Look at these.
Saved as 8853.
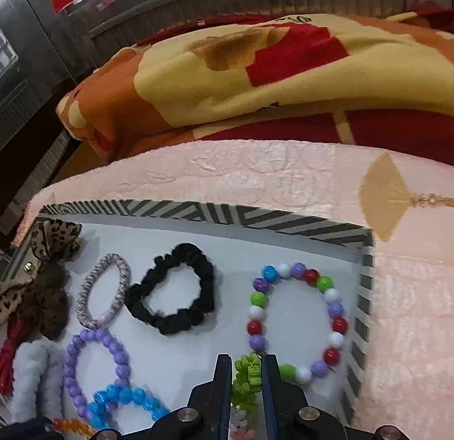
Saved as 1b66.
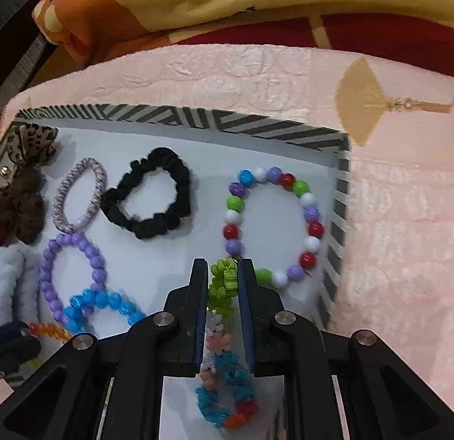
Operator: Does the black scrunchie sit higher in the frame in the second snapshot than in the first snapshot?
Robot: yes
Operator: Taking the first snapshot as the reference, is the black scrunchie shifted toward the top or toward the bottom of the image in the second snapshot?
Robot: toward the top
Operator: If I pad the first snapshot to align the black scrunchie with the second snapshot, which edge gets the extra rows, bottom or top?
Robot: bottom
